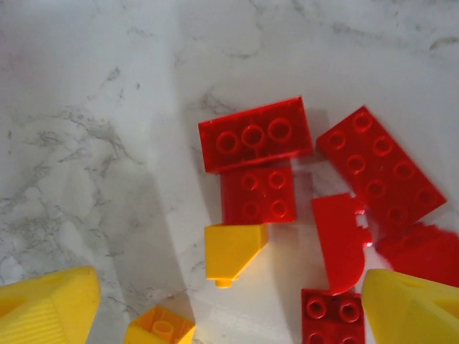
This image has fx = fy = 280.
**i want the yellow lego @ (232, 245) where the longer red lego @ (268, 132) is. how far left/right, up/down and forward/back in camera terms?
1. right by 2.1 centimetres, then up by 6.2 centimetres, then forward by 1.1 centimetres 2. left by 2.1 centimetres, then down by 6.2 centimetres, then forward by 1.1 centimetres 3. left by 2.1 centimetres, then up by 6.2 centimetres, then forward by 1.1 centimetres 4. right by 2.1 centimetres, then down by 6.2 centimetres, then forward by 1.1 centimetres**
1.

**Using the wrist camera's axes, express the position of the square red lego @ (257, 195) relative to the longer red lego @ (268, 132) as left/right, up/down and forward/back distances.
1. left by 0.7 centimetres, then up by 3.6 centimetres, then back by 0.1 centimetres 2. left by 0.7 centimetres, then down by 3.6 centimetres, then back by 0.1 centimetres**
2.

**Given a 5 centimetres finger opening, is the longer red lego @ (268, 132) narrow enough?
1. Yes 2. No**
1.

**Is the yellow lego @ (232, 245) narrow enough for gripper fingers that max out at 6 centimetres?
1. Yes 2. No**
1.

